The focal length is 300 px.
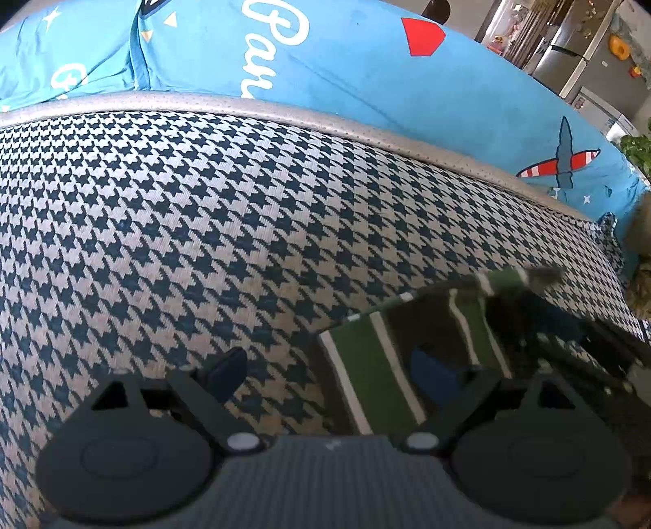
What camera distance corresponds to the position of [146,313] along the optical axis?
0.549 feet

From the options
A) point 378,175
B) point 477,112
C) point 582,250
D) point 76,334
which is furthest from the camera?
point 582,250

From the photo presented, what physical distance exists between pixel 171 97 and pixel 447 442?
397mm

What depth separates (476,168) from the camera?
0.36 metres

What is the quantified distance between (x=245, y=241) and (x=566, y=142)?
505 millimetres

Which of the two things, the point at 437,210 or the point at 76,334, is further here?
the point at 437,210

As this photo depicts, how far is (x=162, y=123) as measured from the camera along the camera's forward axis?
0.26m

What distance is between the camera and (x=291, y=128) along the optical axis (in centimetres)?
30.2

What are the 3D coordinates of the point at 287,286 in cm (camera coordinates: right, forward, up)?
(-3.0, 20.4, -0.4)

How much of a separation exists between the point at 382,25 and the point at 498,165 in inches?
10.03

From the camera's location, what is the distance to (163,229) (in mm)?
199

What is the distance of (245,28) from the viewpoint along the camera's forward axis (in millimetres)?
244

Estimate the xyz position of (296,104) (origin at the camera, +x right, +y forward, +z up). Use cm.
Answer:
(-4.3, 31.6, 20.9)

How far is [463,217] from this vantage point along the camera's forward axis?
29.6cm

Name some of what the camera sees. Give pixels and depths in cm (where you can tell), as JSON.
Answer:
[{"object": "striped garment", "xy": [387, 366]}, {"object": "houndstooth cushion", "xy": [204, 211], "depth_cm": 21.4}]

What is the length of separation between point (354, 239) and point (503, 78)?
12.93 inches

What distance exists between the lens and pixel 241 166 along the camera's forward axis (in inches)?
9.72

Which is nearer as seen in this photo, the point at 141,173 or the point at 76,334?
the point at 76,334
